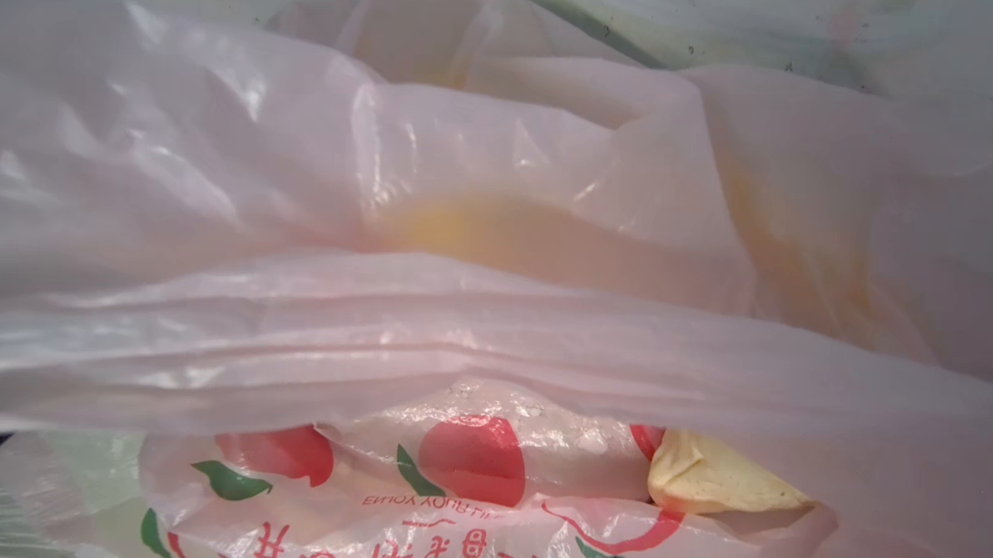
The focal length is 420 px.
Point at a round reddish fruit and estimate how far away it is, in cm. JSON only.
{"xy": [469, 451], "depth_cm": 20.8}
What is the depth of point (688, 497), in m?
0.187
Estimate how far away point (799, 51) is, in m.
0.206
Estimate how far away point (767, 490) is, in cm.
18.4
